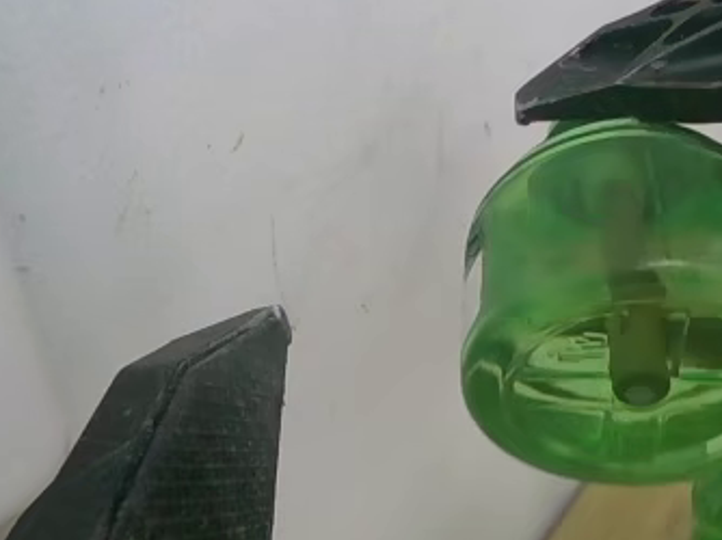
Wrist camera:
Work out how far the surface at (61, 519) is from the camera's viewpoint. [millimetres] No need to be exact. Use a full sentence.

The depth at the surface at (61, 519) is 68 mm.

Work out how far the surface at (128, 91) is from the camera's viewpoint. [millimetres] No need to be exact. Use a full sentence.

The depth at the surface at (128, 91) is 232 mm.

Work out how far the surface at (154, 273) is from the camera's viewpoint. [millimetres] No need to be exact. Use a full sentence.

The depth at the surface at (154, 273) is 249 mm.

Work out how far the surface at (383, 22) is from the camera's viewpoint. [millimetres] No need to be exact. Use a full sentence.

The depth at the surface at (383, 22) is 308 mm.

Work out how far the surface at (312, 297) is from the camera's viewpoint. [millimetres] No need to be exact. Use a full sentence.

The depth at the surface at (312, 297) is 305 mm.

